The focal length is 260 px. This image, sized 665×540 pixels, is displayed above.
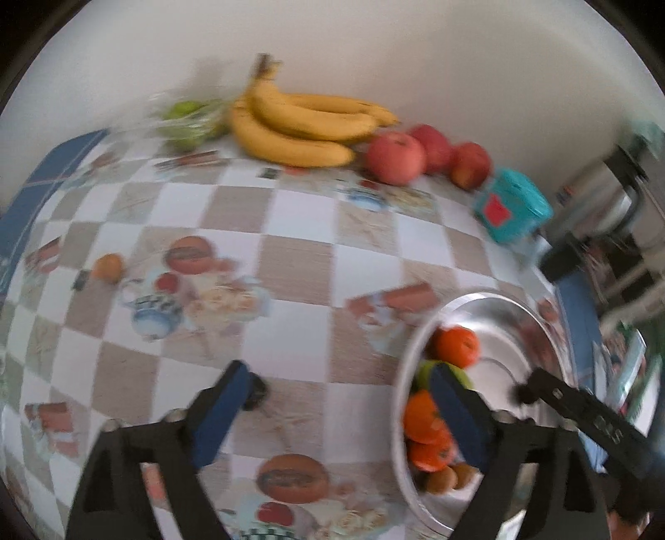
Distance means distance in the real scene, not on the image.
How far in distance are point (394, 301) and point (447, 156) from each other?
248 millimetres

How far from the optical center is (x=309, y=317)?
20.3 centimetres

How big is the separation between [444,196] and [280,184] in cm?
22.6

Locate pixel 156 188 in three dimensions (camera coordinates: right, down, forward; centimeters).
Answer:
(-21.0, -12.0, 22.4)

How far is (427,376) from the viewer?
174 millimetres

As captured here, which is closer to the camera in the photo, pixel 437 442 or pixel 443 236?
pixel 437 442

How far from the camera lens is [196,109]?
276mm

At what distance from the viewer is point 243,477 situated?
0.14 meters

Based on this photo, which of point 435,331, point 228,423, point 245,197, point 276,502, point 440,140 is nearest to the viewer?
point 228,423

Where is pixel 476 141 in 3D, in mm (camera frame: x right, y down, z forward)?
(251, -272, 350)

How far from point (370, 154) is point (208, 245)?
0.21 metres

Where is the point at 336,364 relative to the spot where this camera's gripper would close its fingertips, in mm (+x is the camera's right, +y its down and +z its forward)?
(0, 21, 60)

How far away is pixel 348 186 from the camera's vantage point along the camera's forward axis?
0.922 ft

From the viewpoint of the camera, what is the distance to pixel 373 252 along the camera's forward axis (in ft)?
0.80

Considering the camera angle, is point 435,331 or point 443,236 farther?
point 443,236

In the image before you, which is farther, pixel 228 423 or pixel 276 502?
pixel 276 502

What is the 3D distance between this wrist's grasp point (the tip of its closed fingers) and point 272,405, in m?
0.07

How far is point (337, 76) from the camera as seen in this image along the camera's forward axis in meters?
0.28

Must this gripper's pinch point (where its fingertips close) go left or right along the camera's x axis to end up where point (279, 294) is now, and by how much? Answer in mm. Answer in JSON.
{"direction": "left", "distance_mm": 46}

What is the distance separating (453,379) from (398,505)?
0.463ft

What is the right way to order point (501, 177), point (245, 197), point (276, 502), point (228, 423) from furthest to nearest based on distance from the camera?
point (501, 177) > point (245, 197) > point (276, 502) > point (228, 423)

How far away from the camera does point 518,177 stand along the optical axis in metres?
0.25

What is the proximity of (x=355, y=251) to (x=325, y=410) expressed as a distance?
0.14 m

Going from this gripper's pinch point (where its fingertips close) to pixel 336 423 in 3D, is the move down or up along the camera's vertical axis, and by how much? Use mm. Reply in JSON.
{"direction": "down", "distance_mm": 62}

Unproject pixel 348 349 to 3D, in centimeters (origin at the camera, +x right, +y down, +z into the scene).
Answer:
(0.9, 4.6, 19.8)

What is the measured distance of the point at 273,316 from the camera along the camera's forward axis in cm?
19.6

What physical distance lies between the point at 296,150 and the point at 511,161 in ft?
1.38
